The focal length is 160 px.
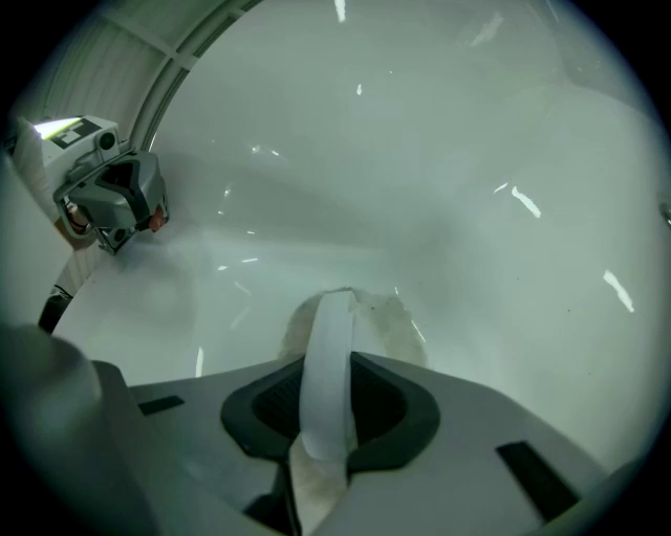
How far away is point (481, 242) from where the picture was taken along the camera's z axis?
19.0 cm
